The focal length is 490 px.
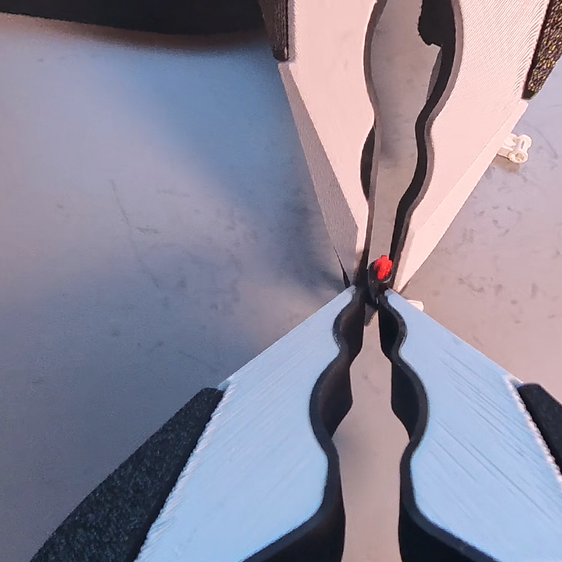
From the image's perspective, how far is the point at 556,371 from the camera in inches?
6.46

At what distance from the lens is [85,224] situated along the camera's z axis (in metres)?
0.19

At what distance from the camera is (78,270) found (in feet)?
0.61

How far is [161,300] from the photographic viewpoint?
0.593ft

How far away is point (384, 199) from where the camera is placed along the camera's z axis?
0.623 feet

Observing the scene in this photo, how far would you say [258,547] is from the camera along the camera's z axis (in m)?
0.06

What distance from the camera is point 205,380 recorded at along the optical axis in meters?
0.17

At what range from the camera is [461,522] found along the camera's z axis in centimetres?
6.2
